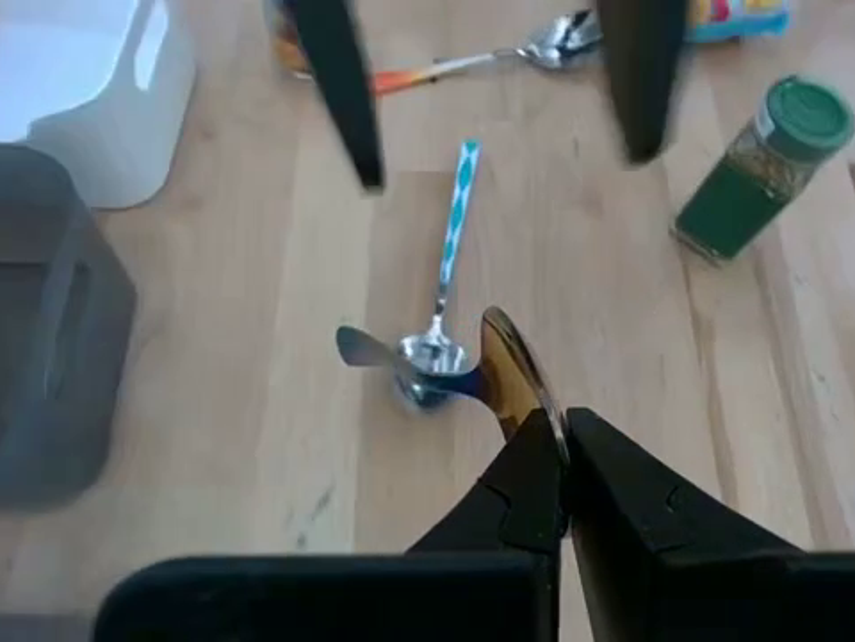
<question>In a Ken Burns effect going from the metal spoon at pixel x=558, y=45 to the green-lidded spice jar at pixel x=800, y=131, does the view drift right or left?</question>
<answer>right</answer>
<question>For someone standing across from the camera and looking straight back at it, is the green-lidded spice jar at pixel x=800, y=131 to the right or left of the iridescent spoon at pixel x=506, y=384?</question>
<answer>left</answer>
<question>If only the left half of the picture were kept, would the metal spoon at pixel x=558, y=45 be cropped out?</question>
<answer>yes</answer>
